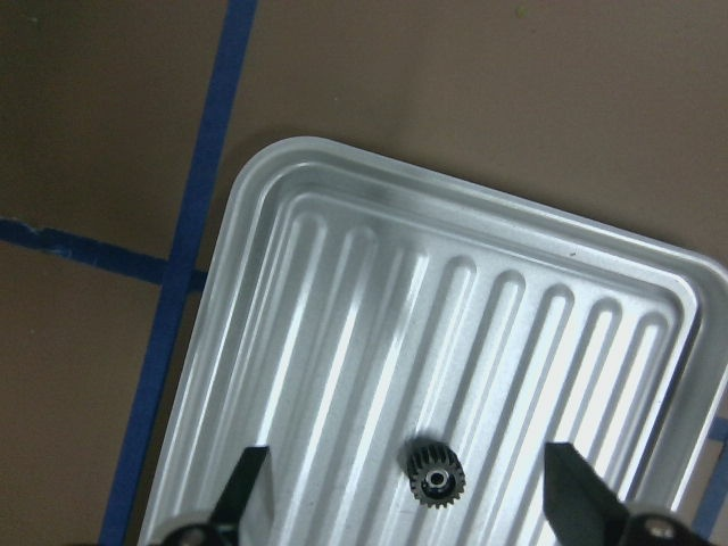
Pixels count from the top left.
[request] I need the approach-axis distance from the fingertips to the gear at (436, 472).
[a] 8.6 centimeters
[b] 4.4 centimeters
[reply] b
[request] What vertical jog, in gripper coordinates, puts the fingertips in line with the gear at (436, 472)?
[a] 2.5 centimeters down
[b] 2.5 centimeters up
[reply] a
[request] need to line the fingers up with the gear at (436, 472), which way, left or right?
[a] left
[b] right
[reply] b
